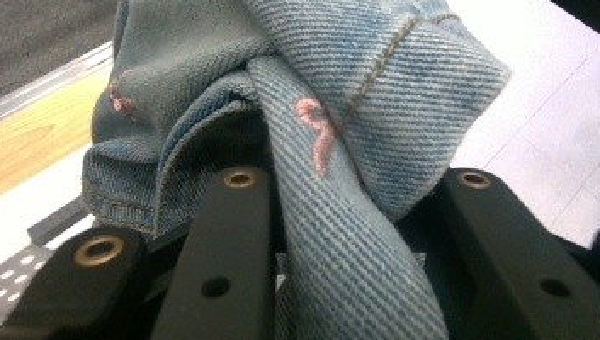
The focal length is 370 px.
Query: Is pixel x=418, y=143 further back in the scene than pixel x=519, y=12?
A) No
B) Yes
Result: A
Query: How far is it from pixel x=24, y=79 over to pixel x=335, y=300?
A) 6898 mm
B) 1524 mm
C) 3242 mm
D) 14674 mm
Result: B
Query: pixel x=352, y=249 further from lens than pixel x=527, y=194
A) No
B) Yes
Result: A
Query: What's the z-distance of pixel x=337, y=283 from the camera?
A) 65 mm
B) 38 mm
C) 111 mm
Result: A
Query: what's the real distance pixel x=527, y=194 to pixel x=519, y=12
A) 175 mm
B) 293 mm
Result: B
